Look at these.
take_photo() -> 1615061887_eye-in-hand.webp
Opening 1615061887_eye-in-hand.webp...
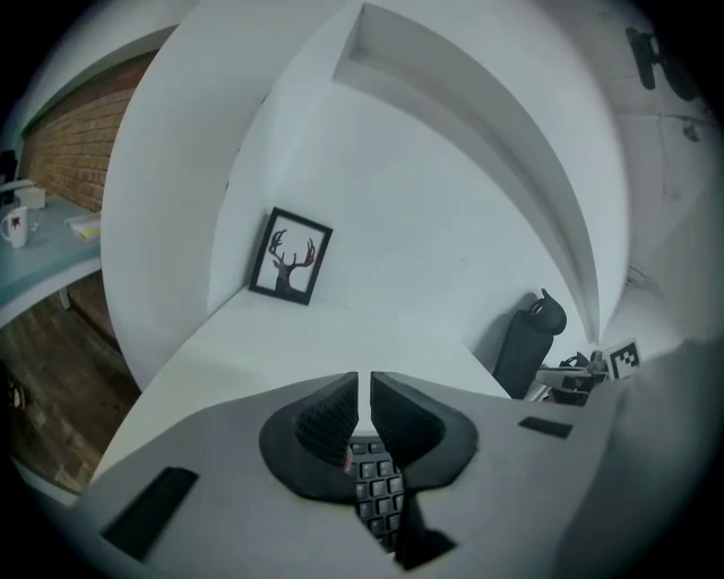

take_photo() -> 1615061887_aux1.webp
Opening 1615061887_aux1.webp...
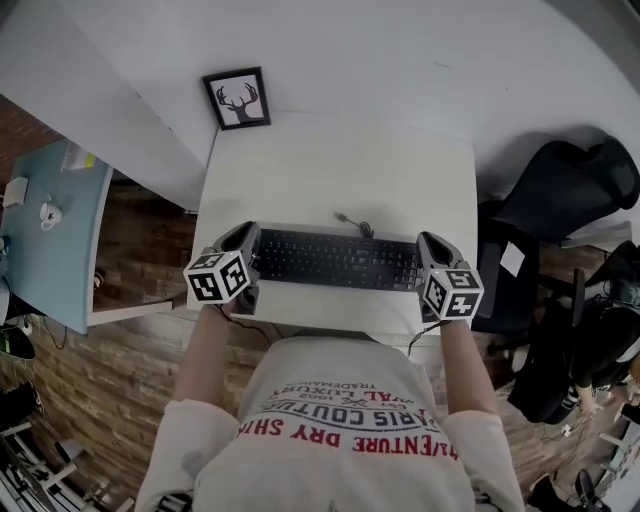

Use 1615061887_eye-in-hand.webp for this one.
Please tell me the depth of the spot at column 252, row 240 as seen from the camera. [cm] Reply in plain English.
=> About 33.4 centimetres from the camera.
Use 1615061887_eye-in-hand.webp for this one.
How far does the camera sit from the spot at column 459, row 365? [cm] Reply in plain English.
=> Roughly 45.7 centimetres.
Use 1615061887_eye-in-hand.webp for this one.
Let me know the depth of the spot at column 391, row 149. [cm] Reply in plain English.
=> Roughly 35.3 centimetres from the viewpoint.
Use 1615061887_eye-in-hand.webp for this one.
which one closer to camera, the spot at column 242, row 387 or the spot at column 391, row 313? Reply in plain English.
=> That's the spot at column 242, row 387.
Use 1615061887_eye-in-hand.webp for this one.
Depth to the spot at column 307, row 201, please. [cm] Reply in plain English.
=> Around 37.2 centimetres.
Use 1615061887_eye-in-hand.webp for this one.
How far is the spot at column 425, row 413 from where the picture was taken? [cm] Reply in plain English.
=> Depth: 6.0 centimetres.
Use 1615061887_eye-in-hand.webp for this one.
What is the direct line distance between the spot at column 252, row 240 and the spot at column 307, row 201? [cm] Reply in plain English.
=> Straight line: 15.5 centimetres.
